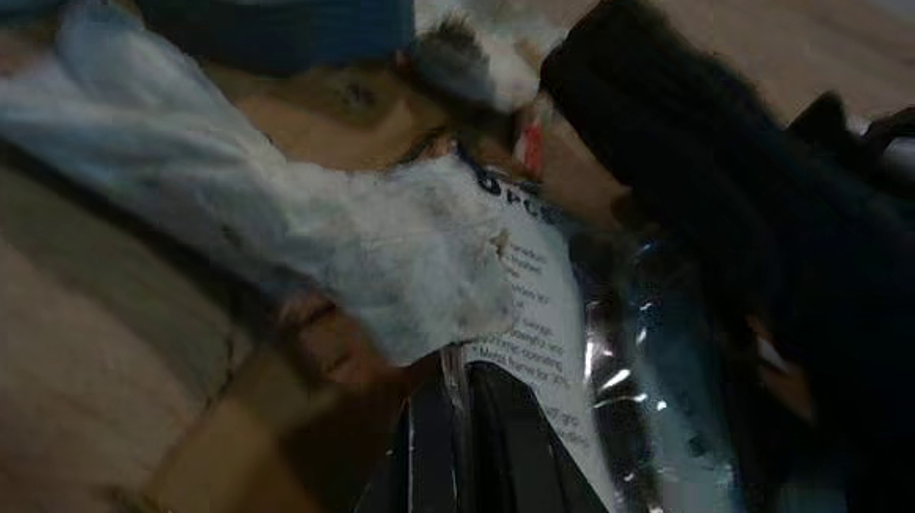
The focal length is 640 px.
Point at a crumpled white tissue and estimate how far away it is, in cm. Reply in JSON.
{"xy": [301, 228], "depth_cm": 11.3}
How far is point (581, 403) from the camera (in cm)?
13.2
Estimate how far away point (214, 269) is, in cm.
14.9
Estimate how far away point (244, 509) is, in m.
0.122
